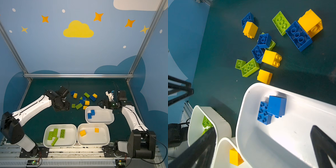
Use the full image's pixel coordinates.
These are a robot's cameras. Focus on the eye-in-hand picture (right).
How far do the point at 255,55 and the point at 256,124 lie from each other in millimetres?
193

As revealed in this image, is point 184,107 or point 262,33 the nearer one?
point 262,33

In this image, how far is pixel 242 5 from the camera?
413mm

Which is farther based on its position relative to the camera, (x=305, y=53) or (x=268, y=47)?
(x=268, y=47)

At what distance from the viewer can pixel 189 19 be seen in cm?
65.4

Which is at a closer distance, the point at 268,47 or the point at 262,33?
the point at 268,47

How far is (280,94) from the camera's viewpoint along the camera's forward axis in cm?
24.4

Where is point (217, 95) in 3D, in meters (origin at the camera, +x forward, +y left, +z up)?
(0.470, 0.156, -0.047)

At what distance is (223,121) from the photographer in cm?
38.3

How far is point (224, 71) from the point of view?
1.490ft

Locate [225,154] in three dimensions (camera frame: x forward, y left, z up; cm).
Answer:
(31.8, 8.0, -20.1)

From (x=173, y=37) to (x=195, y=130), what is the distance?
55.5 cm

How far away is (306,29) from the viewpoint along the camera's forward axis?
186 millimetres

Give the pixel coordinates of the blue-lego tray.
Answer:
(294,140)

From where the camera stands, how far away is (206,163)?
90 mm

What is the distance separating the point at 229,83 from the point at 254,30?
0.222 meters

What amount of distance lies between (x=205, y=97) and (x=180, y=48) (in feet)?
1.244

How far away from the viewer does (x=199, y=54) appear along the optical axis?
2.369ft
